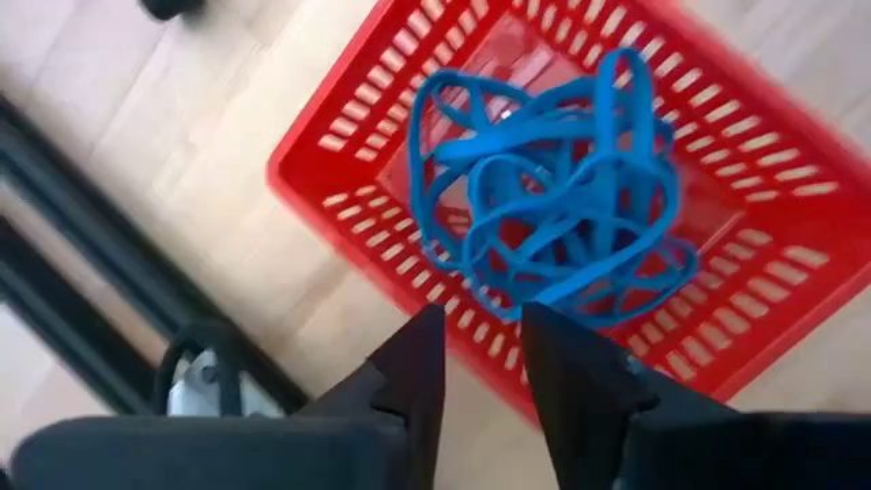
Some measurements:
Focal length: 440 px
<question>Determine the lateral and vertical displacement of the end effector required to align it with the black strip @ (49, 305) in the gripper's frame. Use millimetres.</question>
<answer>Move the gripper 209 millimetres left and 48 millimetres down.</answer>
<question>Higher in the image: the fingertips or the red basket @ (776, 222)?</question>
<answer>In the image, the red basket @ (776, 222) appears higher than the fingertips.</answer>
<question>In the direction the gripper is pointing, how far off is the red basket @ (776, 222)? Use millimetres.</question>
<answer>I'd say 46 millimetres.</answer>
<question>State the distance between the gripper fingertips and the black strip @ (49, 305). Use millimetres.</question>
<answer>roughly 238 millimetres</answer>
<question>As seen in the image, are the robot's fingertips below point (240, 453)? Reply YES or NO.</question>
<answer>NO.</answer>
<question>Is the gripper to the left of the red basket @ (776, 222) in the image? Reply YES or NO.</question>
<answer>YES.</answer>
